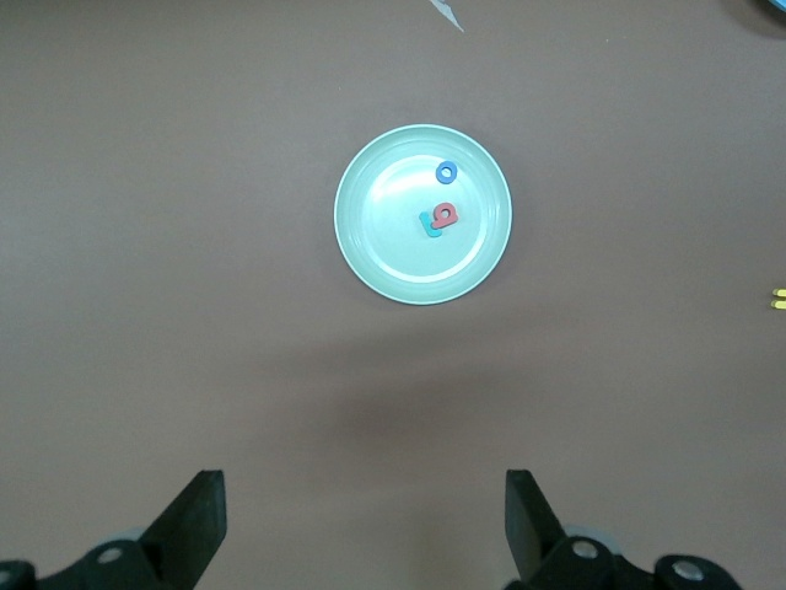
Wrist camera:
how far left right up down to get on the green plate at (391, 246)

0.1 inches to the right, 3.5 inches up

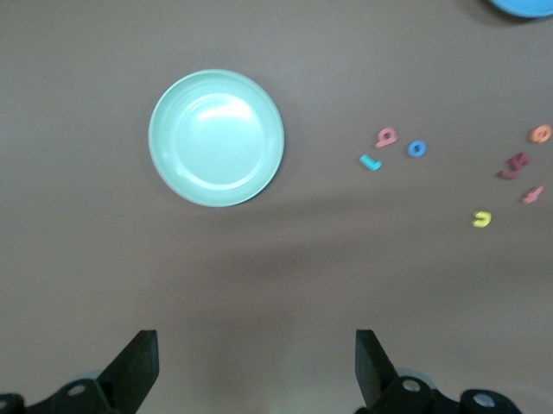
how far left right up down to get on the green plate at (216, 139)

3.4 inches to the left, 5.5 inches up

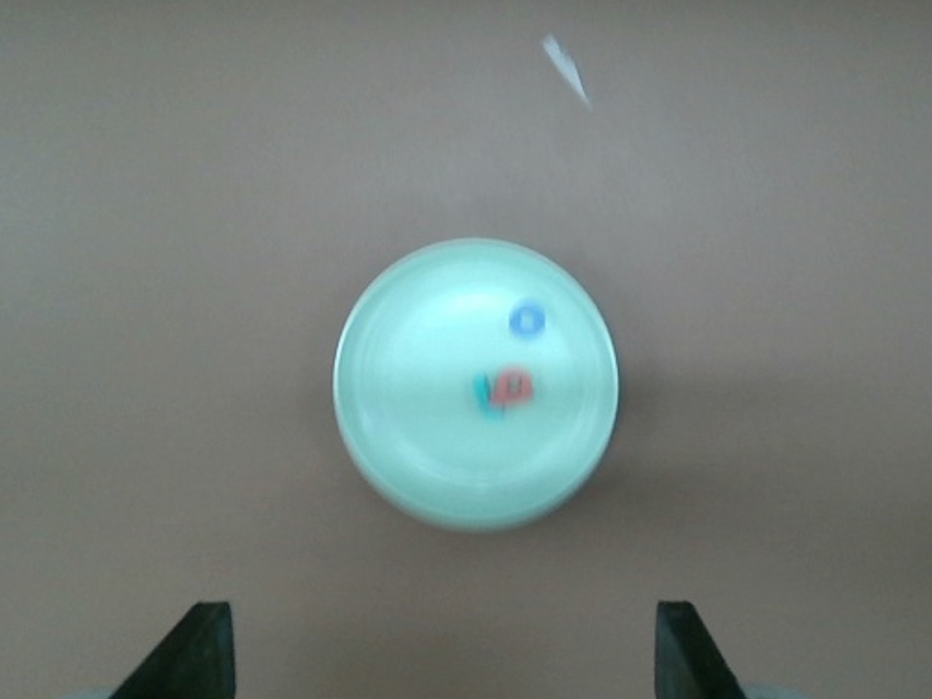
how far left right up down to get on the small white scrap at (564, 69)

2.4 inches to the right, 8.8 inches up

